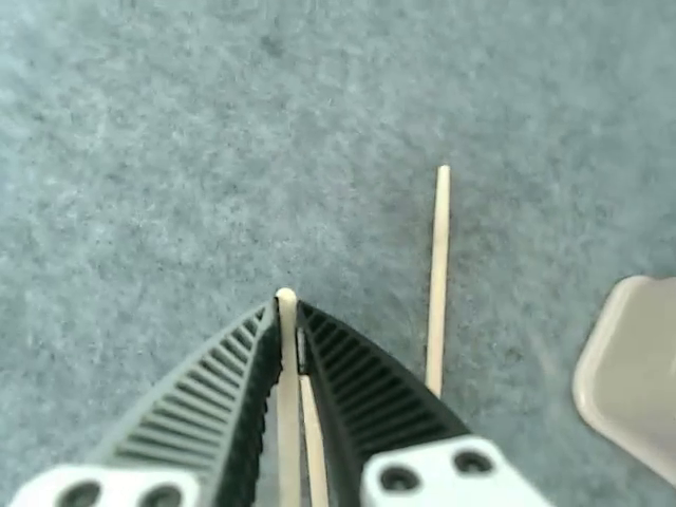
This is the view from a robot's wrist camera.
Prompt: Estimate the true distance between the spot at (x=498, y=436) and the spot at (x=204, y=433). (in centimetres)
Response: 13.5 centimetres

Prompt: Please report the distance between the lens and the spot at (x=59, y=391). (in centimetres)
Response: 15.3 centimetres

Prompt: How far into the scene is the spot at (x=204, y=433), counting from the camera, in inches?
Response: 3.3 inches

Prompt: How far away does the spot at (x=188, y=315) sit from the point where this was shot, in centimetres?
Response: 16.6 centimetres

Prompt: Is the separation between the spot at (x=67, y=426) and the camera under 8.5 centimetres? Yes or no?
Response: No

